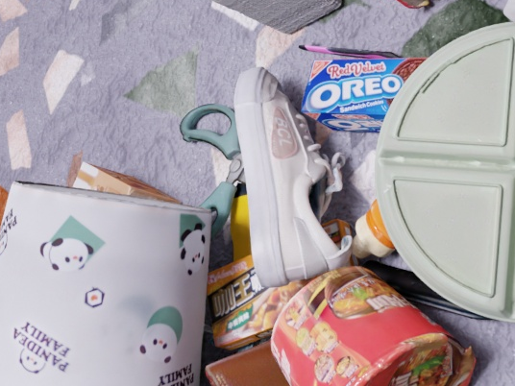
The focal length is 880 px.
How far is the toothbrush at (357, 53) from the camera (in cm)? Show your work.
Edge pixels: (298, 48), (404, 57)
Real span parallel to the image plane ≈ 10.1 cm
Span in the image = √((404 − 298)² + (57 − 48)²) = 106 px
Depth = focal length × real span ÷ span in the image = 880 × 10.1 ÷ 106 = 83.8 cm
